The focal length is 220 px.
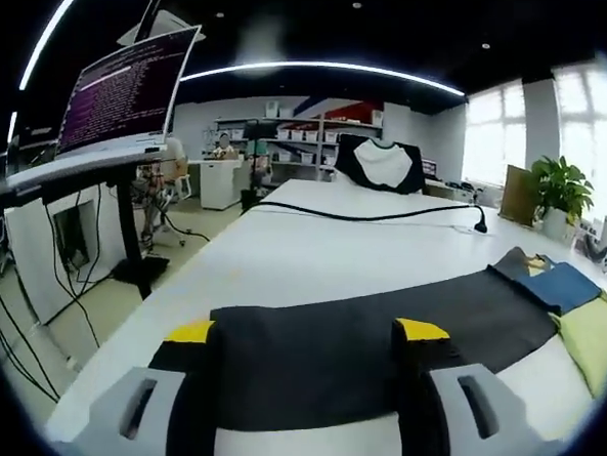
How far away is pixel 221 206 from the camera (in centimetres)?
307.6

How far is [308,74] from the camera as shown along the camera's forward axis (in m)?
3.815

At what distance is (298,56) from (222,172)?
7.703 ft

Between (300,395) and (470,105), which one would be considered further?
(470,105)

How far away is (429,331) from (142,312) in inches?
7.31

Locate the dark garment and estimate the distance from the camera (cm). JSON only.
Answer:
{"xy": [383, 333], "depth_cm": 12.6}

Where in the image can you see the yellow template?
[596, 333]

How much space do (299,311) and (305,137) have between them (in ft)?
16.645

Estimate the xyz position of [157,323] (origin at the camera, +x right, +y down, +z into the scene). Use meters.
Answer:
(-0.101, 0.065, 0.112)

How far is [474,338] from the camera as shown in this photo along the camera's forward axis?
0.106 m

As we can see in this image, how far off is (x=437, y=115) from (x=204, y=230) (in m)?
5.488

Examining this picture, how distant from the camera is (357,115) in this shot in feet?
14.912

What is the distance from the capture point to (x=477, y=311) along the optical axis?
0.445ft

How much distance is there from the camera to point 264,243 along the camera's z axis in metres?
0.261

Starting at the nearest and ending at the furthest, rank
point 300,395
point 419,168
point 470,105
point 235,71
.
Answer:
point 300,395 → point 419,168 → point 470,105 → point 235,71

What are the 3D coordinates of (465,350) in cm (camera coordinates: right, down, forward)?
(11.0, 8.4, 9.7)

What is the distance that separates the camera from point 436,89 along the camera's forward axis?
126.44 inches

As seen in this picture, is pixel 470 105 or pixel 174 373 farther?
pixel 470 105

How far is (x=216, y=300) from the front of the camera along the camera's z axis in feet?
0.485
